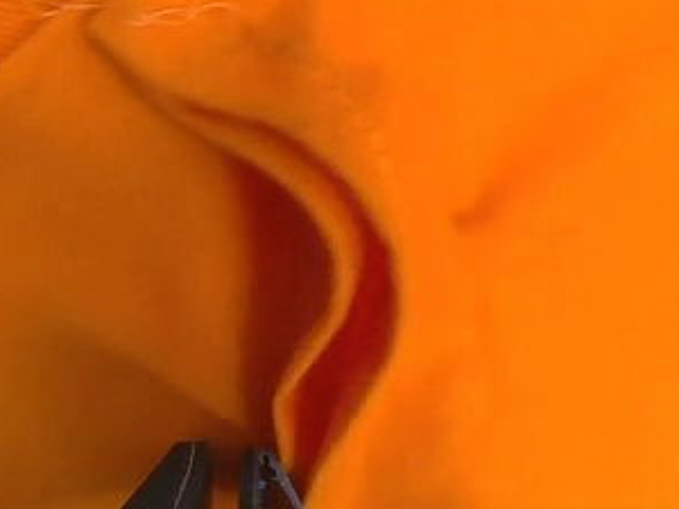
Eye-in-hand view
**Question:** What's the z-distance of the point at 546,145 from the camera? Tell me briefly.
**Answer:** Somewhere near 16.0 centimeters.

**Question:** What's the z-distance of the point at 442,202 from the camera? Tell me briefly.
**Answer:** Somewhere near 15.3 centimeters.

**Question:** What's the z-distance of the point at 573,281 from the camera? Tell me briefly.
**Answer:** Somewhere near 17.0 centimeters.

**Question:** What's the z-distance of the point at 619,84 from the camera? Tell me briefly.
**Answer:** Somewhere near 16.2 centimeters.

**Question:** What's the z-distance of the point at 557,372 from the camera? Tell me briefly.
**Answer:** Somewhere near 17.3 centimeters.

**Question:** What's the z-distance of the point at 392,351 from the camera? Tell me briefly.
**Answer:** Somewhere near 15.0 centimeters.

